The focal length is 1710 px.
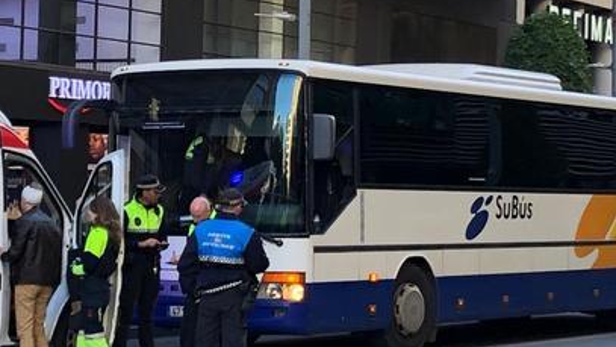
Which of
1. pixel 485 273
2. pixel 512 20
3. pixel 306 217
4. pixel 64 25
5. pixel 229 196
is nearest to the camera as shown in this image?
pixel 229 196

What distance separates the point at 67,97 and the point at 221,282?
47.7 ft

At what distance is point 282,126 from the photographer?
56.9ft

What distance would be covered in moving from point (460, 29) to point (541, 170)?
18.9m

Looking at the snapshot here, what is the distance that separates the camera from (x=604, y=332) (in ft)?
78.1

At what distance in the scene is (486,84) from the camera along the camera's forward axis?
20731mm

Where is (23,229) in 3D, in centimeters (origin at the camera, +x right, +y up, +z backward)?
(-244, -48, -1457)

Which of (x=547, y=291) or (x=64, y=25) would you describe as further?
(x=64, y=25)

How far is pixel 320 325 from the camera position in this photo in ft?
57.3

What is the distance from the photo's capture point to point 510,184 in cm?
2105

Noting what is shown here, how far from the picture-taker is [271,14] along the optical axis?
32.3 m

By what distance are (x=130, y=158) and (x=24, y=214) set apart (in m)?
3.31

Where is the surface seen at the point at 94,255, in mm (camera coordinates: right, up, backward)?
(-1828, -703, -14592)

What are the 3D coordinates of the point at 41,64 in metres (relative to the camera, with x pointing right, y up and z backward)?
(-4.23, 1.73, -26.93)

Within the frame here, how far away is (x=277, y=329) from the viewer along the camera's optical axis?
17.3m

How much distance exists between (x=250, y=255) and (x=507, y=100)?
27.5ft

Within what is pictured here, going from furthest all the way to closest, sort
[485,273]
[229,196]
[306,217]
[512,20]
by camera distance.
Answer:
[512,20] > [485,273] > [306,217] > [229,196]

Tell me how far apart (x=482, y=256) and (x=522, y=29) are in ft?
68.2

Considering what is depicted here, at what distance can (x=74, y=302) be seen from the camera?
49.4ft

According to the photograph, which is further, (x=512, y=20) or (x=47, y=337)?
(x=512, y=20)

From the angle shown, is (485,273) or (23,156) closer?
(23,156)

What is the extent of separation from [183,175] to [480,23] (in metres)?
24.3

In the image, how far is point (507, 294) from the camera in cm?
2108
